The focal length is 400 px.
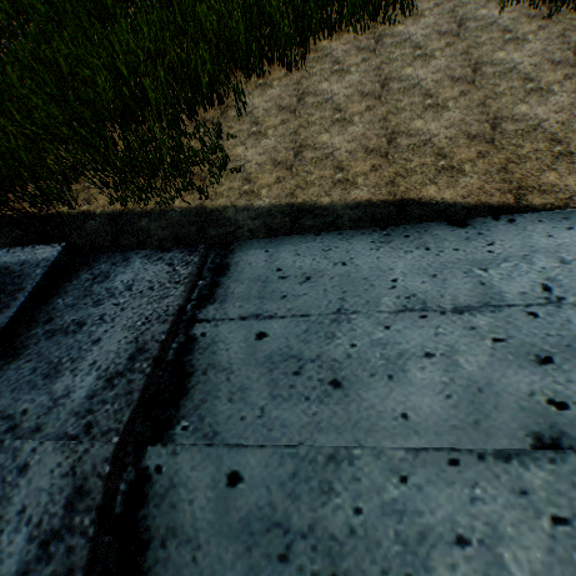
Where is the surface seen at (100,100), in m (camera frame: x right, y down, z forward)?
(-2.39, -2.36, 5.15)

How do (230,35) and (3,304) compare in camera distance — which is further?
(230,35)

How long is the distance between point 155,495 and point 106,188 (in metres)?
3.85

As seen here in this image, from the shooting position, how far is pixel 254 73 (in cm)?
563

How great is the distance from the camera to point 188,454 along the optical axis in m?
2.20

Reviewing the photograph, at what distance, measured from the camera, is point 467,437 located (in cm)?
202

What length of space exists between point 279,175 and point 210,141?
3.90ft

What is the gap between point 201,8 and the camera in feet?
20.4

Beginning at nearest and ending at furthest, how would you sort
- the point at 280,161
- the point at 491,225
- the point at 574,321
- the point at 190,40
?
the point at 574,321 → the point at 491,225 → the point at 280,161 → the point at 190,40

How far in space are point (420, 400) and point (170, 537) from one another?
1532 millimetres

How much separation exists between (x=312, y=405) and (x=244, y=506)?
0.66 metres

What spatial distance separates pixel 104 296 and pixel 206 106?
124 inches

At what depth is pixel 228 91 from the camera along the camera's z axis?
5.34 metres

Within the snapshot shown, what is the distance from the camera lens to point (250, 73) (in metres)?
5.72

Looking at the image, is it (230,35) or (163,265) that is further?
(230,35)

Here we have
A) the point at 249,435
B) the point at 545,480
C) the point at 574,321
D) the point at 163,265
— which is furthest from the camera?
the point at 163,265

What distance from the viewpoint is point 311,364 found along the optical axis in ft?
8.45

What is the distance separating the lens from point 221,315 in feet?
10.2

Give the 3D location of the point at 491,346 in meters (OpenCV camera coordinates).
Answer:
(1.24, 0.37, 2.47)

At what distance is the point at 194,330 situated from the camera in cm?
302

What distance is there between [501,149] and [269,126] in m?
2.53

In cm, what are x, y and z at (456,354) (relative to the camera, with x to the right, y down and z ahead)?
(102, 41, 246)
